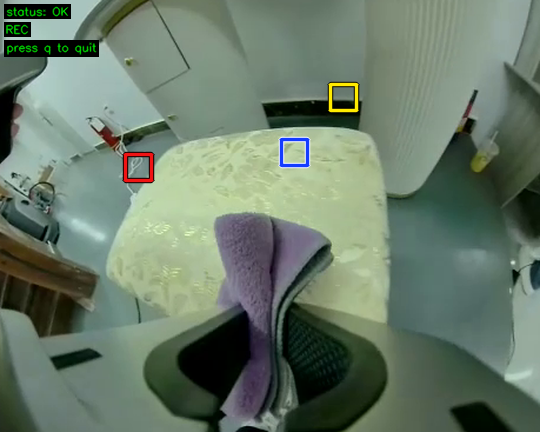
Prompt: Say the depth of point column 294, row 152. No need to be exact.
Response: ~181 mm

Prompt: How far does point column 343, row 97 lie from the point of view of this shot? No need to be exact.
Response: ~734 mm

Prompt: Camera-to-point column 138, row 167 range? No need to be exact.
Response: ~1147 mm

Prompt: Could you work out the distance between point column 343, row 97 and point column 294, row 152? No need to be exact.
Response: ~827 mm

